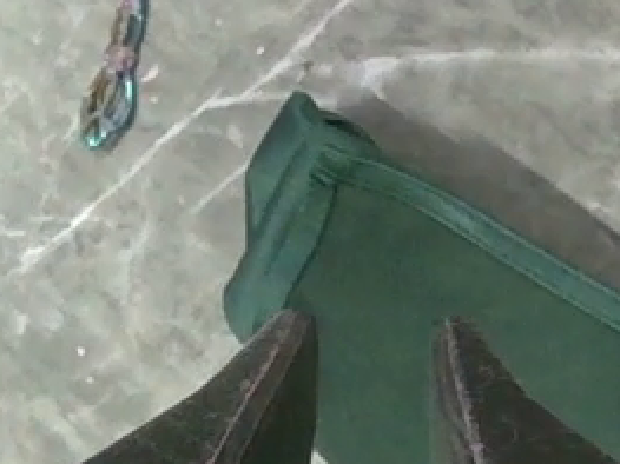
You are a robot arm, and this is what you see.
What depth would a depth sensor at the camera report for the spot at pixel (64, 448) in centimetres? Number only. 37.4
Depth reading at the spot at pixel (383, 382) in centimetres? Number only. 27.1
The spot at pixel (465, 123) is how far from the camera in centimetres? Number only. 29.2
i need the depth for the spot at pixel (253, 8)
Measure in centimetres. Number only. 34.7
How much is the distance from the spot at pixel (177, 345) to the spot at pixel (253, 8) in centimetres? Number only. 11.6
How much distance separates the camera from the spot at pixel (29, 180) in centimetres? Number only. 40.4
Can you tell how far the spot at pixel (350, 330) is from the camera in centimetres? Number only. 27.6
